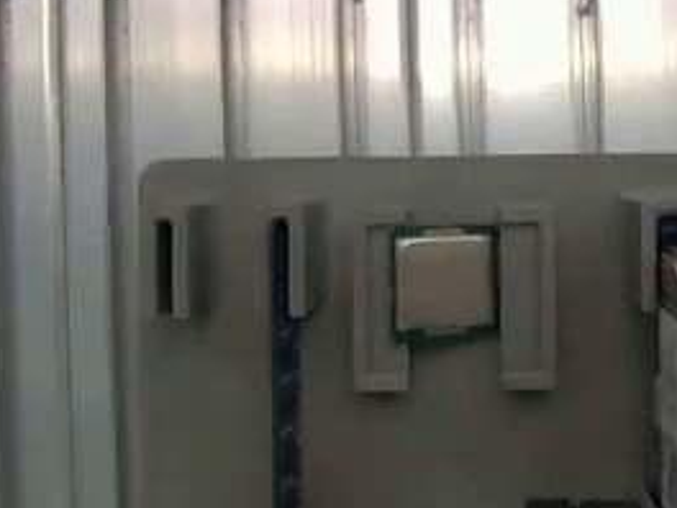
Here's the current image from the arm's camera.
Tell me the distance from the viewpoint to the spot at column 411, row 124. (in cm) Looks like 34.7 cm.
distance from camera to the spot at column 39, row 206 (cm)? That's 36.8 cm.
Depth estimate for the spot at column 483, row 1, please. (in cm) Its depth is about 33.9 cm.
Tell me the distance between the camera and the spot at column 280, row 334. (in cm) About 32.8 cm.
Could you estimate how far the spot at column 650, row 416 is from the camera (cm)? I'd estimate 32.9 cm.
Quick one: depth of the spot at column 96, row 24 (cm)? Approximately 36.0 cm.
